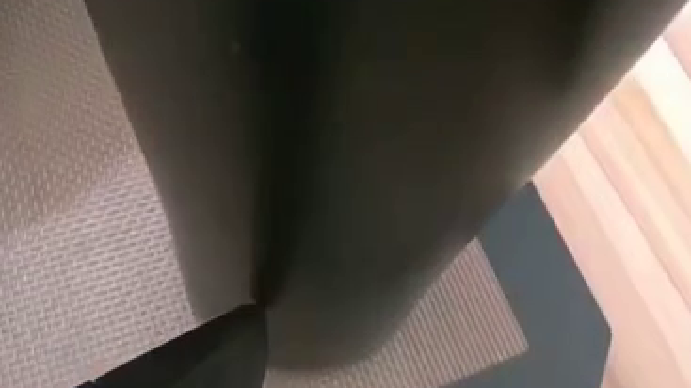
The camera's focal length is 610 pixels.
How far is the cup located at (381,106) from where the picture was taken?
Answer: Depth: 5.9cm.
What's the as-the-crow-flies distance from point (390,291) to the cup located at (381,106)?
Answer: About 5.3cm apart.
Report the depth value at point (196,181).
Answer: About 8.4cm.
